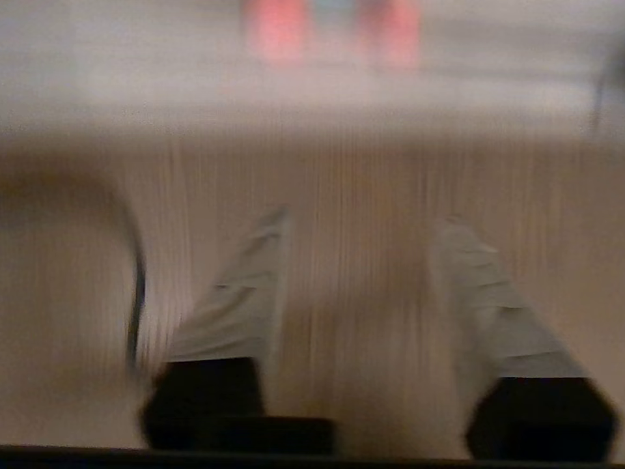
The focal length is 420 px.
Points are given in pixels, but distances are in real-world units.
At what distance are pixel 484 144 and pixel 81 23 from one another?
478 mm

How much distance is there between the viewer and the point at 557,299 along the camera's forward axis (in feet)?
2.496

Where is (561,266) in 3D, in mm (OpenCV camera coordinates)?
(436, 55, 731)

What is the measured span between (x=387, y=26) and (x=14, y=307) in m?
0.435

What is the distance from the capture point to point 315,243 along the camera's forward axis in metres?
0.517

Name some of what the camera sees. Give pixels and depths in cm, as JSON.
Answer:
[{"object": "pink toy", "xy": [277, 33], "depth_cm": 34.4}]

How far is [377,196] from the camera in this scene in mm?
528

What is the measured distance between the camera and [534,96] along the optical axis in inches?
18.72

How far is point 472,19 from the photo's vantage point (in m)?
0.405

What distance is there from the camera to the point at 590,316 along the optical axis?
2.717ft

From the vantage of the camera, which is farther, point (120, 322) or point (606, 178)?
point (606, 178)

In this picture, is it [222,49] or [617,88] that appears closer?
[222,49]

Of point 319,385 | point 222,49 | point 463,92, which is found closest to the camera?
point 222,49

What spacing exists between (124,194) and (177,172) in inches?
2.14

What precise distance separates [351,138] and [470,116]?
0.130 m

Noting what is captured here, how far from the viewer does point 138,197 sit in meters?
0.417

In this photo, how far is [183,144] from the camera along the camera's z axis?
0.418 m

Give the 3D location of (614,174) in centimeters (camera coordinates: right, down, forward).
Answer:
(51.0, -10.2, 70.3)
